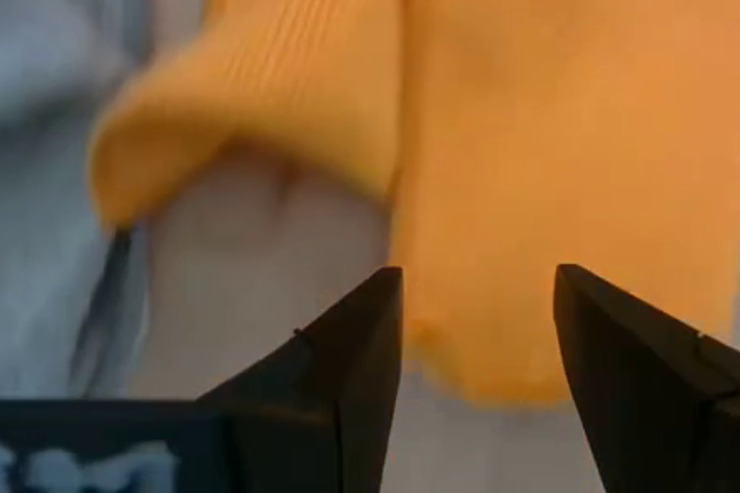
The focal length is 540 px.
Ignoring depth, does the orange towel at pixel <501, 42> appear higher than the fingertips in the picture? Yes.
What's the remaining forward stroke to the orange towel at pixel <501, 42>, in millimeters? About 35 mm.
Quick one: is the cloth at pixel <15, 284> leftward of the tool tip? Yes.
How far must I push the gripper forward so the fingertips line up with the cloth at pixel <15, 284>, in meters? Around 0.009 m forward.
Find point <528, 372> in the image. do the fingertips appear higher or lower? The fingertips are higher in the image.
